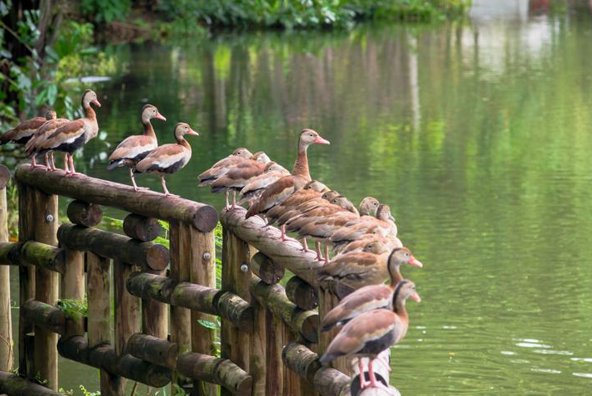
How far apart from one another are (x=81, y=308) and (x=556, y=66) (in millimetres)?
32767

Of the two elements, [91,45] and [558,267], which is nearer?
[558,267]

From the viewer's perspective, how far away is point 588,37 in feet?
175

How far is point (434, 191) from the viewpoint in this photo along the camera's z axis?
86.2 feet

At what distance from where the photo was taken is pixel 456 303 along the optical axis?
19.0 meters

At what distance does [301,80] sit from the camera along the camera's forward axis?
43.4m

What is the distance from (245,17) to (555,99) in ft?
82.9

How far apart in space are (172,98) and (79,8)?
21548 millimetres

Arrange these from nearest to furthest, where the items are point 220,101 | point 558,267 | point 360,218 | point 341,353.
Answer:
point 341,353, point 360,218, point 558,267, point 220,101

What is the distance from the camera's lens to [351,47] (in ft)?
175

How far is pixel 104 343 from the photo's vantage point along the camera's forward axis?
12.5 m

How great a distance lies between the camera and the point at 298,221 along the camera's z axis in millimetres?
10049

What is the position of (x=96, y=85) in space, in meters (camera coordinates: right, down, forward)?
(-3.99, -2.24, 42.38)

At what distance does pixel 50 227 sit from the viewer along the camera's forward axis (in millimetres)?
13132

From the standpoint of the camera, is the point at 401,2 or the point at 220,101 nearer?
the point at 220,101

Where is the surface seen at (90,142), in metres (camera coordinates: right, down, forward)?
(-3.15, -0.85, 32.49)

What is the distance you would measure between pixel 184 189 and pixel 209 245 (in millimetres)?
14664

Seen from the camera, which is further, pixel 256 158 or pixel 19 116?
pixel 19 116

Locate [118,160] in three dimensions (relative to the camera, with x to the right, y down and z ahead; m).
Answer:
(-1.11, -0.23, 13.23)

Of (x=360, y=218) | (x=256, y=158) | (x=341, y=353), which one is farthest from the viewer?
(x=256, y=158)

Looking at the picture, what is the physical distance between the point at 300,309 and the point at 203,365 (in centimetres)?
159

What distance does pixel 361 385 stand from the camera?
793 cm

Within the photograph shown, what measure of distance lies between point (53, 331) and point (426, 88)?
28.4m
